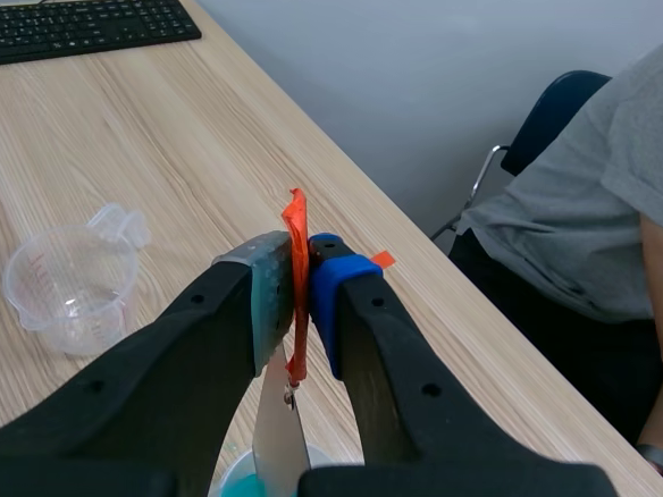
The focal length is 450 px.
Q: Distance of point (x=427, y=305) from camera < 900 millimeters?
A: Yes.
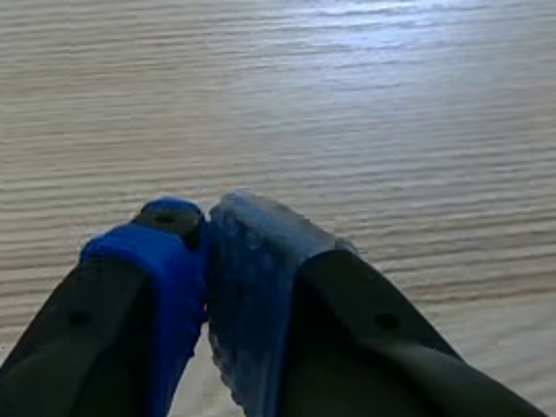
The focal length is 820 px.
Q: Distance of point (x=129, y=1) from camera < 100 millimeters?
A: No.
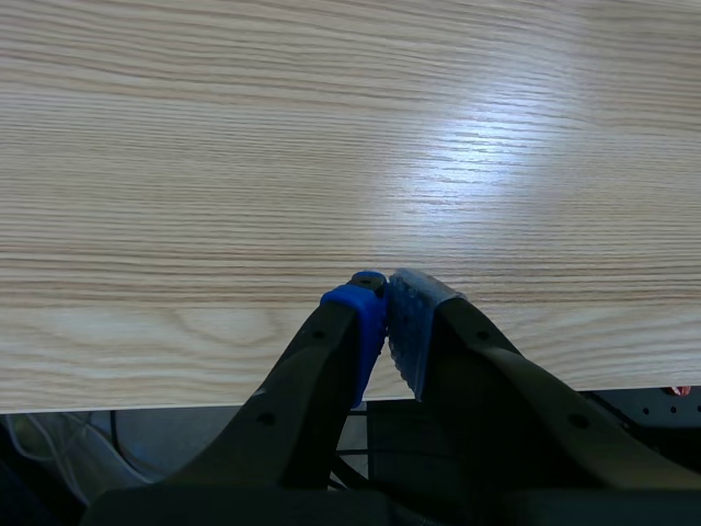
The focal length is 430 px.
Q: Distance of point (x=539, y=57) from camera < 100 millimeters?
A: No.
